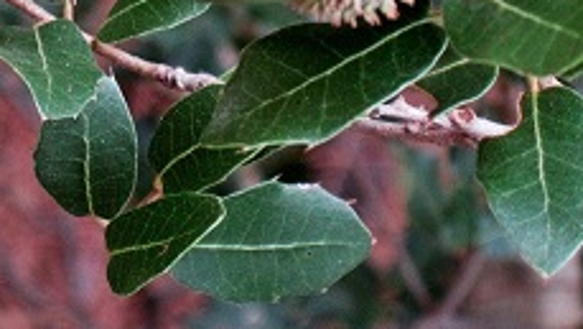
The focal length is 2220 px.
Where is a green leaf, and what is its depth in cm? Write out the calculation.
Position in the image: (319, 80)
Endpoints: (207, 131), (441, 34)
Apparent size = sqrt((441 - 207)^2 + (131 - 34)^2) = 253 px
Actual size: about 2.2 cm
Distance = focal length * actual size / apparent size = 2220 * 2.2 / 253 = 19.3 cm
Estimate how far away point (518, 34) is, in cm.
18.0
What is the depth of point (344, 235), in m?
0.205
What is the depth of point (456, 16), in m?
0.186
